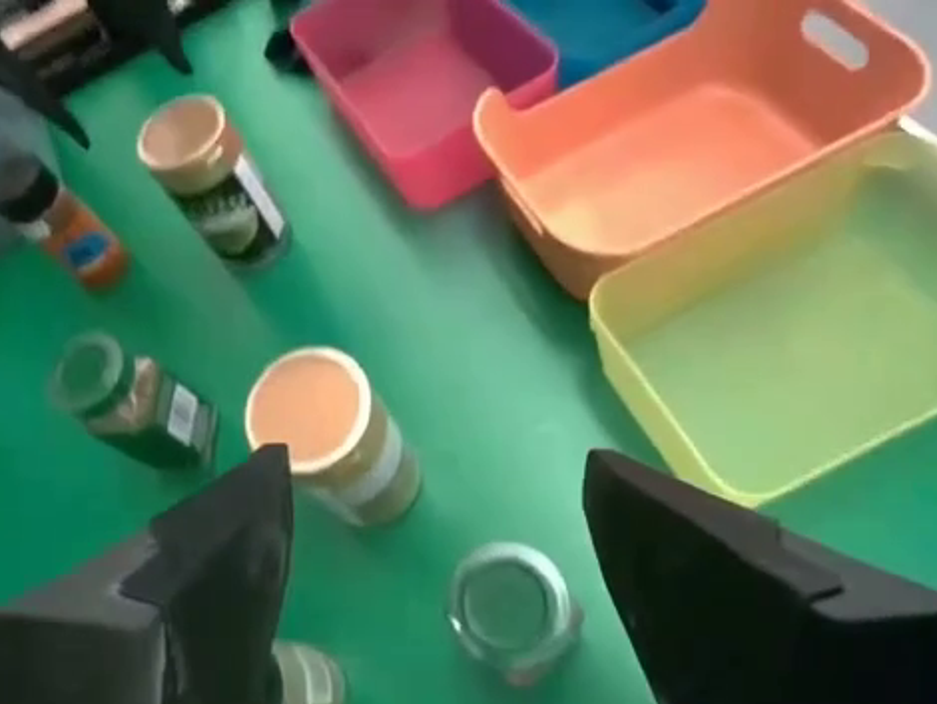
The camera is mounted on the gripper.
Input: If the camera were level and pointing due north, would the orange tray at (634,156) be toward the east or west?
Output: east
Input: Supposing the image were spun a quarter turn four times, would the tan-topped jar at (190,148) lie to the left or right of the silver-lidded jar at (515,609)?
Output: left
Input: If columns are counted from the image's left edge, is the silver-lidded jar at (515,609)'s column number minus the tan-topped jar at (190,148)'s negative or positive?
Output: positive
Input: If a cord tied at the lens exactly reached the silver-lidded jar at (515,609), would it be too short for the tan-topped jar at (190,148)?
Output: yes
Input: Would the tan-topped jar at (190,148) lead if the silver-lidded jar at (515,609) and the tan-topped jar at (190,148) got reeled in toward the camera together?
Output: no
